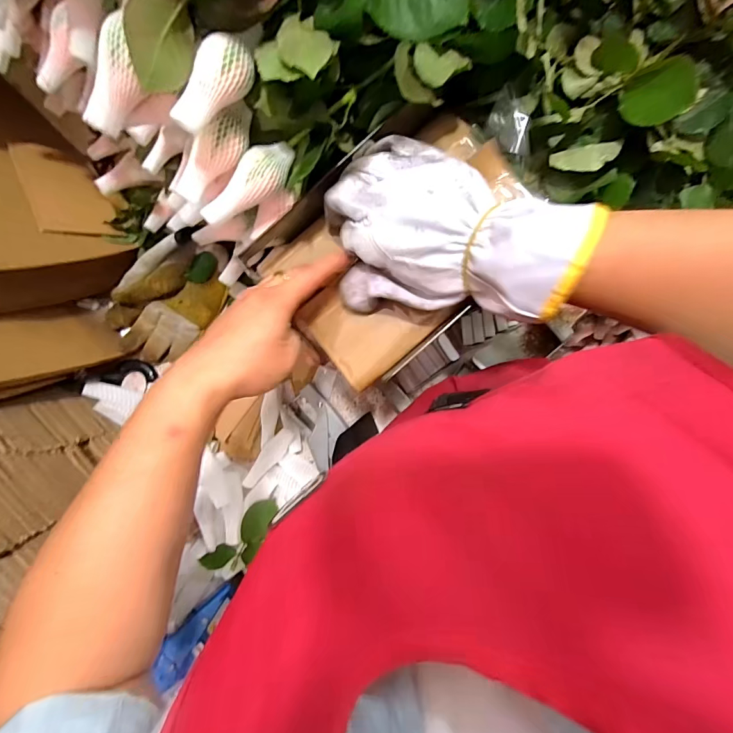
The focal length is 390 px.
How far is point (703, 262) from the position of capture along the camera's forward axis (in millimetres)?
211

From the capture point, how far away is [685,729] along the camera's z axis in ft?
0.29

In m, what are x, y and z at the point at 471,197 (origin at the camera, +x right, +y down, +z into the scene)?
(0.072, -0.116, 0.266)

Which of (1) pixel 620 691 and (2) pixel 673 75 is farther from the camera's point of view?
(2) pixel 673 75

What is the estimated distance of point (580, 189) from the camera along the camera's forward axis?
32.9cm

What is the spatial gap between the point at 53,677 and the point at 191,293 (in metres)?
0.40

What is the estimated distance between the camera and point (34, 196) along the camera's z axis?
43.1 cm

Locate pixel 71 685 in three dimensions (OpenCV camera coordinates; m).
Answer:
(-0.154, 0.166, 0.202)

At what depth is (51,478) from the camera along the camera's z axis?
1.244 ft

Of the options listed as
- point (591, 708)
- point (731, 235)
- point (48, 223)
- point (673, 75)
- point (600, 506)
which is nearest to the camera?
point (591, 708)

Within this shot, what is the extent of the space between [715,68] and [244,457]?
610mm

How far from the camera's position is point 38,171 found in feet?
1.48

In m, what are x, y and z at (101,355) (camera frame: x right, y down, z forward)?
(-0.328, -0.014, 0.479)

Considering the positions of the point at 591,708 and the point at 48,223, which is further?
the point at 48,223

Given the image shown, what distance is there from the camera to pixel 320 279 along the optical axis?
298 millimetres

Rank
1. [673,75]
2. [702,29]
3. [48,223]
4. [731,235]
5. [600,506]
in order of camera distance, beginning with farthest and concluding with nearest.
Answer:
[48,223]
[702,29]
[673,75]
[731,235]
[600,506]

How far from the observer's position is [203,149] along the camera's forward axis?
0.27 metres

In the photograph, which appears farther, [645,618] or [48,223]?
[48,223]

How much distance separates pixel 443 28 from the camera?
0.707 ft

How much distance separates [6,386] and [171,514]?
0.940 ft

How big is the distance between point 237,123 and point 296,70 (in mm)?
63

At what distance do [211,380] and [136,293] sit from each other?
294 mm

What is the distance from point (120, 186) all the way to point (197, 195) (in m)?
0.24
